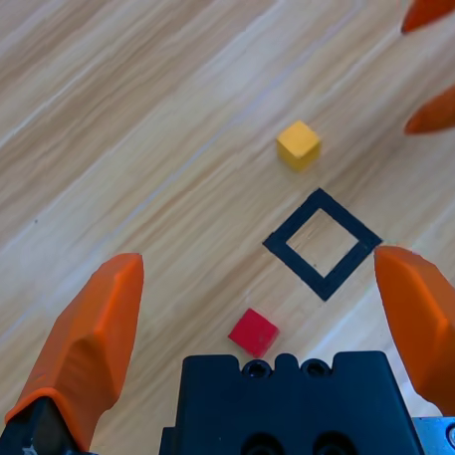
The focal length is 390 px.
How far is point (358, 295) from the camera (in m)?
0.449
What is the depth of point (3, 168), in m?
0.578
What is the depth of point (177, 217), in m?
0.512
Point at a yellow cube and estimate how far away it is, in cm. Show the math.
Location: (298, 143)
Endpoints: (283, 131), (313, 160)
Span in the image = sqrt((313 - 283)**2 + (160 - 131)**2) = 42 px
Actual span ~ 5.3 cm
Distance from the camera = focal length * actual span / span in the image = 390 * 5.3 / 42 = 49.2 cm
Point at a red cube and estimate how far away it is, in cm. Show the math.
Location: (253, 333)
Endpoints: (239, 322), (270, 346)
Span in the image = sqrt((270 - 239)**2 + (346 - 322)**2) = 39 px
Actual span ~ 4.2 cm
Distance from the camera = focal length * actual span / span in the image = 390 * 4.2 / 39 = 42.0 cm
